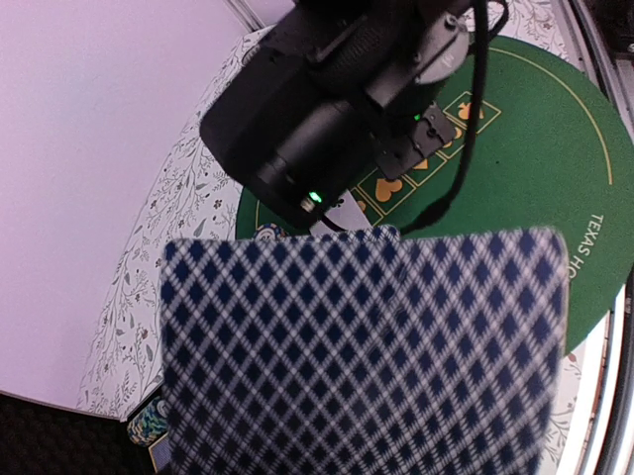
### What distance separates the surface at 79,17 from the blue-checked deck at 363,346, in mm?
719 mm

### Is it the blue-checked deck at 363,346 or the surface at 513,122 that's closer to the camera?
the blue-checked deck at 363,346

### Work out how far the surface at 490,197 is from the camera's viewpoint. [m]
0.288 m

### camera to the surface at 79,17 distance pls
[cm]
43.1 cm

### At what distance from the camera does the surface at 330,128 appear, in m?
0.121 m

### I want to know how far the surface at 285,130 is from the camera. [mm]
118 mm

